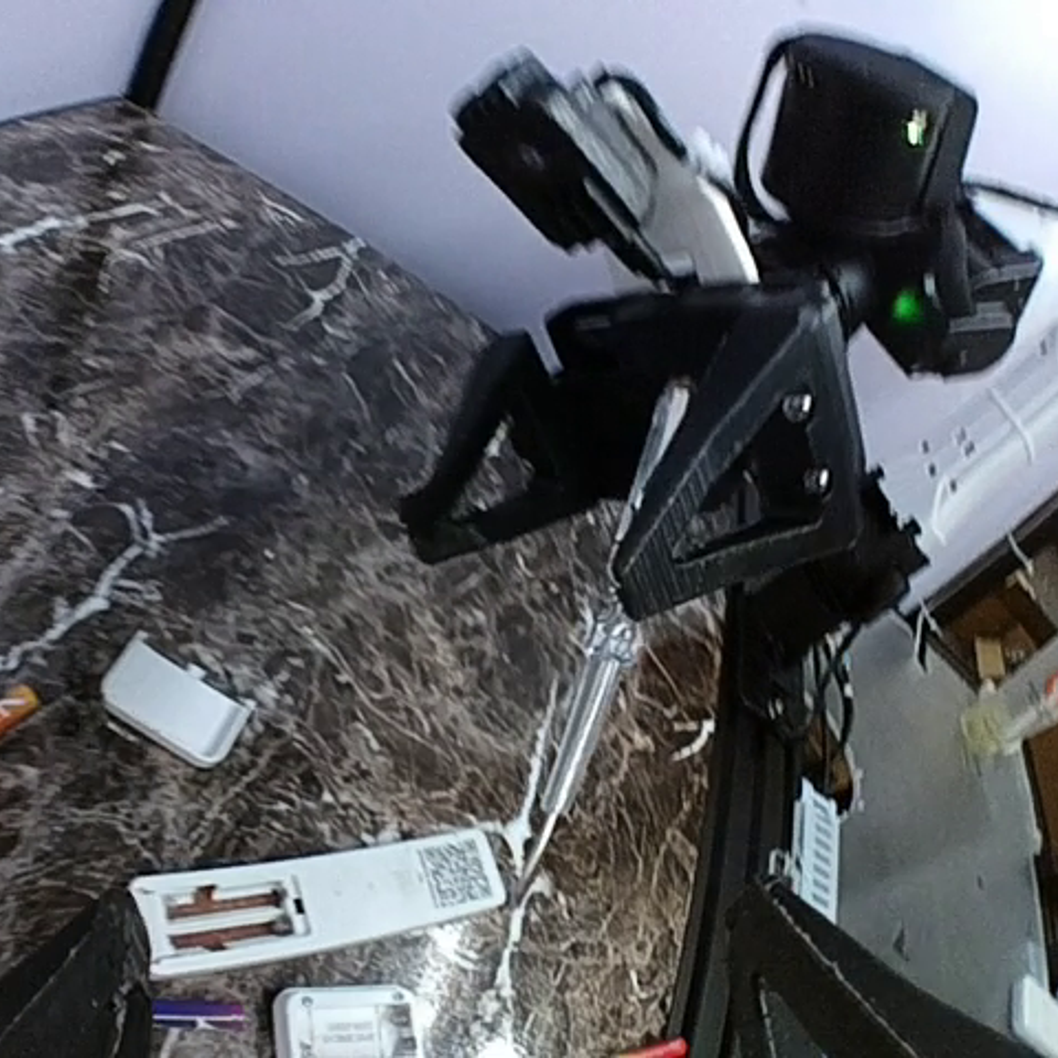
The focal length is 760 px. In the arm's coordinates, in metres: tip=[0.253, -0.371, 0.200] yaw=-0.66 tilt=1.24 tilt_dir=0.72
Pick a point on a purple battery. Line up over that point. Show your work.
Purple battery: pixel (199, 1012)
Going straight down, the gripper lands at: (184, 1030)
Error right in the image: about 0.004 m
Error up in the image: about 0.008 m
Image right, in the arm's axes = (cos(yaw), sin(yaw)) = (cos(-0.66), sin(-0.66)) = (0.790, -0.613)
Image up, in the arm's axes = (-sin(yaw), cos(yaw)) = (0.613, 0.790)
Move = error right * image right + error up * image up = 0.004 * (0.790, -0.613) + 0.008 * (0.613, 0.790) = (0.008, 0.004) m
Goal = tip + move = (0.253, -0.371) + (0.008, 0.004) = (0.261, -0.367) m
Distance to move = sqrt(0.008^2 + 0.004^2) = 0.009 m
Lined up to begin with (within 0.02 m)? 0.009 < 0.02, so yes
